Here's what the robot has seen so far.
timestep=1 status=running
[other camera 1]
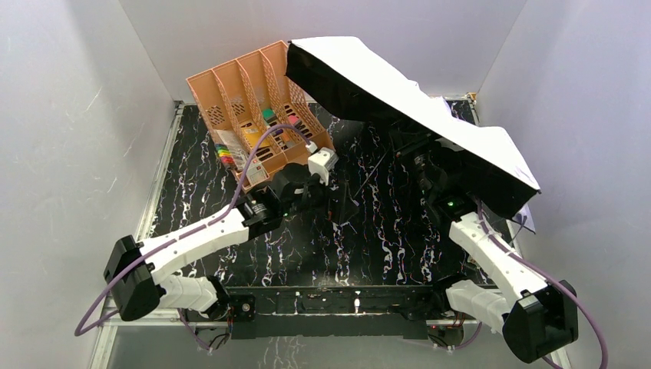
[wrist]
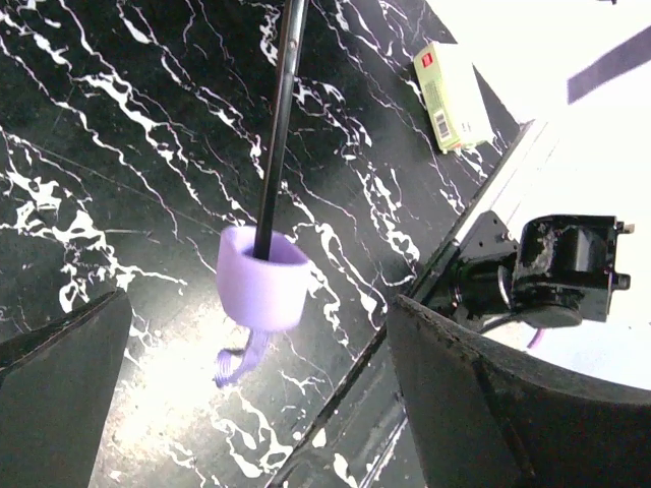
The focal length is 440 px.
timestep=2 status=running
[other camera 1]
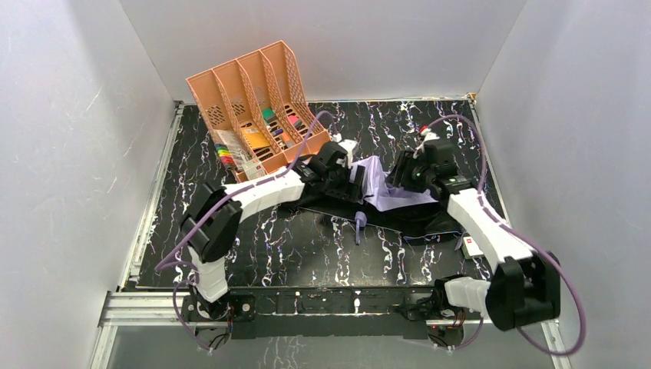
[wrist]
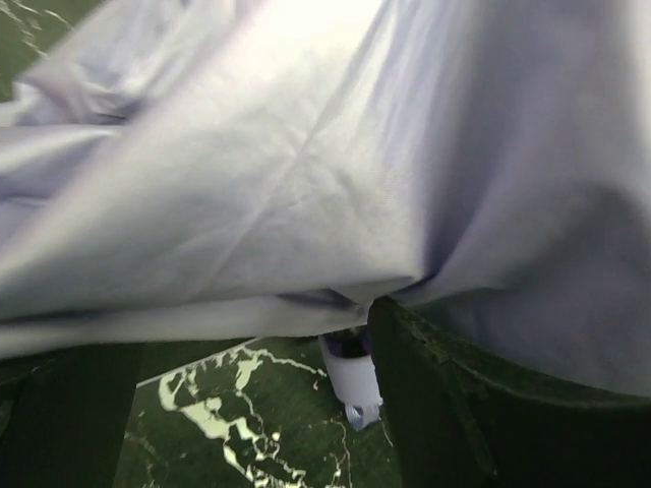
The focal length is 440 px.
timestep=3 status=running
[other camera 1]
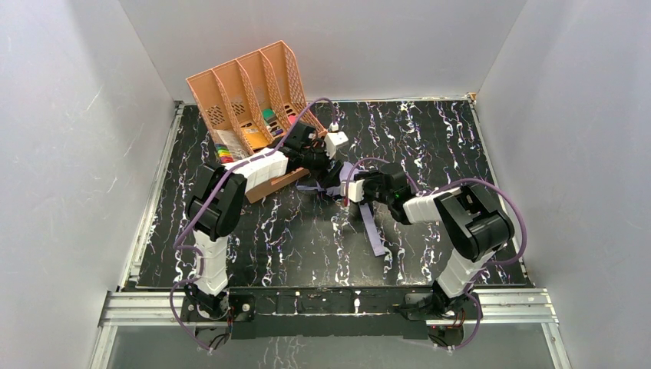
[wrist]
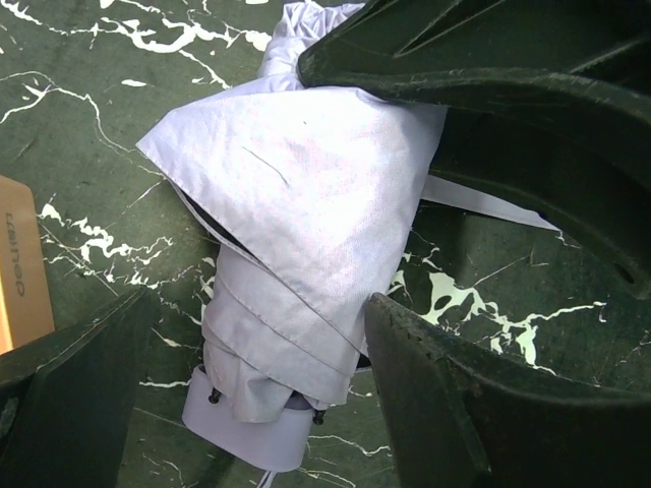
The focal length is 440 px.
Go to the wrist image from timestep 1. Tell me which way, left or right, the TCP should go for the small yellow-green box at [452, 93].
Right.
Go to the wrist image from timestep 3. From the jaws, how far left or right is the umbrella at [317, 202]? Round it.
Right by 2 centimeters.
